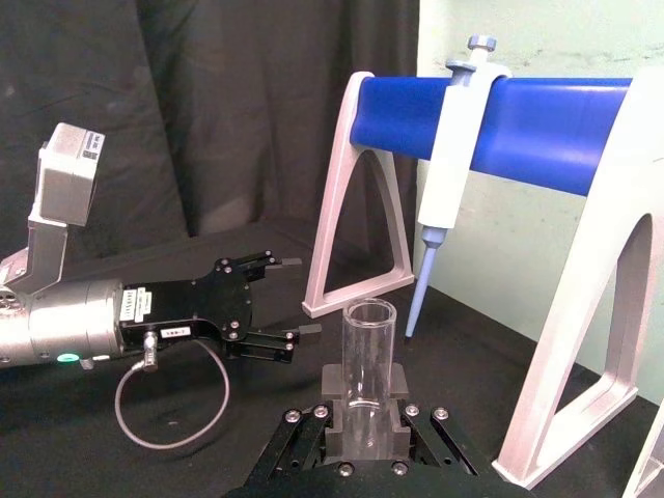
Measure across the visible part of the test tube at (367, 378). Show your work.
Physical span ≈ 1.6 cm
Opposite edges: (343, 378), (389, 378)
Apparent span = 389 - 343 = 46 px
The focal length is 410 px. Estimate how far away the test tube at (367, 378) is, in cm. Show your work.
Depth = focal length · physical span / apparent span = 410 · 1.6 / 46 = 14.3 cm
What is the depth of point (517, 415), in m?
0.295
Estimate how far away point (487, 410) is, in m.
0.380
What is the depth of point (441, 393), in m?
0.397
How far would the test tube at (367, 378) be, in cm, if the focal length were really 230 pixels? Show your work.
Depth = focal length · physical span / apparent span = 230 · 1.6 / 46 = 8.0 cm
